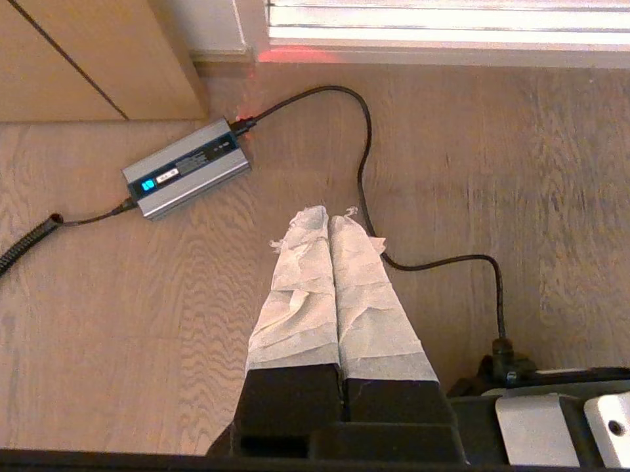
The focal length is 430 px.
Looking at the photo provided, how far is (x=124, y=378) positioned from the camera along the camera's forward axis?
76.5 centimetres

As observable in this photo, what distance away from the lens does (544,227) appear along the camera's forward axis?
835 mm

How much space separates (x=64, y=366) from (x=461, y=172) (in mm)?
842

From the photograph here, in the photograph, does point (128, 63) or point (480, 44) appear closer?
point (128, 63)

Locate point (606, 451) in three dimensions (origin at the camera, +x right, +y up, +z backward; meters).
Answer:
(0.226, -0.168, -0.345)

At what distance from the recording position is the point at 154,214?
0.766 m

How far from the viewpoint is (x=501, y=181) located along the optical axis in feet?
2.769

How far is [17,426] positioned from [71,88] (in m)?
0.627

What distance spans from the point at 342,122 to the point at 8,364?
79.4 centimetres

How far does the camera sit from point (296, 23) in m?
0.796

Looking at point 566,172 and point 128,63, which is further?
point 566,172

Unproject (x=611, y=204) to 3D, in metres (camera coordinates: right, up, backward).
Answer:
(0.560, 0.060, -0.848)

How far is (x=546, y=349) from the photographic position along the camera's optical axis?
80.3 centimetres

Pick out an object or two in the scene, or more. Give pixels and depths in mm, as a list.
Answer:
- wood-grain floor (59, 315): 772 mm
- blue light (148, 185): 756 mm

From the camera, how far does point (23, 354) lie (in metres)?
0.762

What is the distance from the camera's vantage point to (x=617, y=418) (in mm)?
345

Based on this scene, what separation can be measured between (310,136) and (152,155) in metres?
0.301
